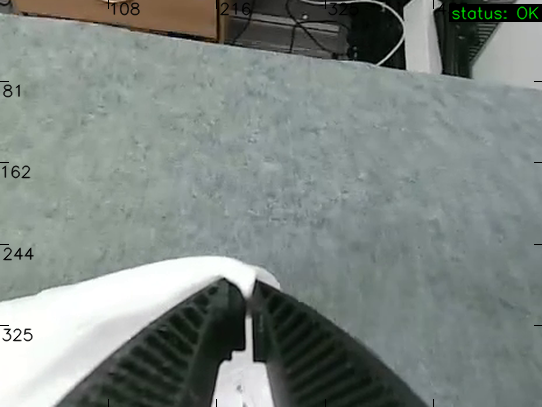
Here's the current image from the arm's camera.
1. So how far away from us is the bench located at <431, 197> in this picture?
Approx. 37.3 cm.
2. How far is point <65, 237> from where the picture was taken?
Approx. 35.3 cm.
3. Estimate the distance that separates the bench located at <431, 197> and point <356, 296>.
Approx. 9.1 cm.
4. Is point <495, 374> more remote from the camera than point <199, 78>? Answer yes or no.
No.
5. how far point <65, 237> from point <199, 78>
Approx. 15.1 cm.
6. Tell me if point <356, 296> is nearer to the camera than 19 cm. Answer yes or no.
No.
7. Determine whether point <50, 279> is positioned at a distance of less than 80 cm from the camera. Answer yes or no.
Yes.
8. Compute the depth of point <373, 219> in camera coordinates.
Approx. 36.5 cm.
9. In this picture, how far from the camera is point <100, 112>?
Approx. 38.8 cm.
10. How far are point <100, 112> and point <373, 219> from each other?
Approx. 21.1 cm.
